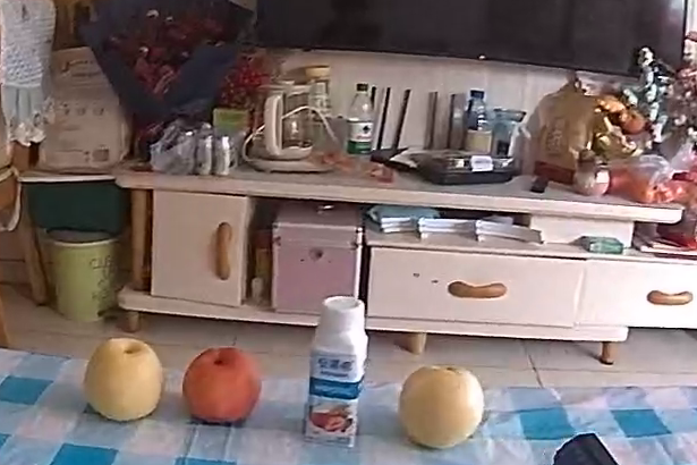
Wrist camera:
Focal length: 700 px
Question: Does dragging the red apple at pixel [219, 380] leftward take it away from the middle of the image?
Answer: yes

Question: With x increasing toward the image's left edge, which of the small white bottle at pixel [339, 349] or the red apple has the smaller x?
Answer: the small white bottle

